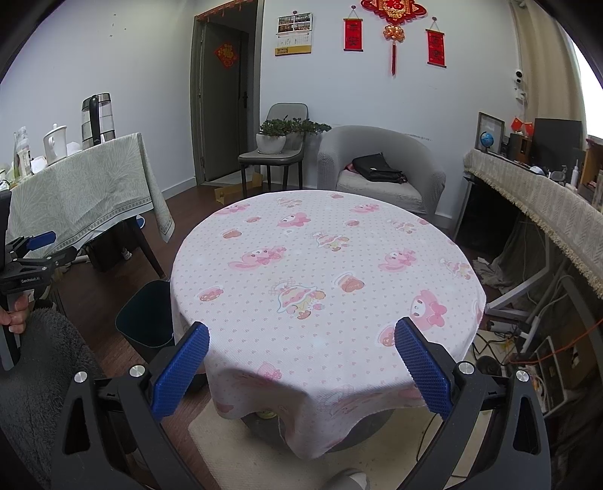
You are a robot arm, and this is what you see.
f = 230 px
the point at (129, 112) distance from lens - 130.3 cm.
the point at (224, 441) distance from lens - 45.9 cm.
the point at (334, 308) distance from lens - 24.7 cm.
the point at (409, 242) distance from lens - 37.2 cm.
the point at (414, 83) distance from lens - 117.6 cm.
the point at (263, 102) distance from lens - 166.8 cm.
